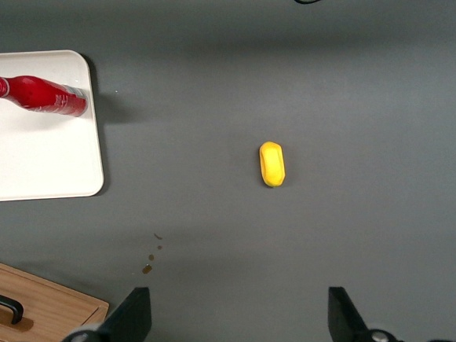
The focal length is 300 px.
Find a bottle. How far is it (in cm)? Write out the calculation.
Pixel: (43, 96)
Edge pixels: (40, 112), (46, 79)
Apparent size = sqrt((46 - 40)^2 + (112 - 79)^2) = 34 px
Real size ≈ 5.1 cm
Depth = focal length * real size / apparent size = 300 * 5.1 / 34 = 45.0 cm
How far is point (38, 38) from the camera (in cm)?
54.6
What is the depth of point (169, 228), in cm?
60.5
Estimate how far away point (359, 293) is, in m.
0.63
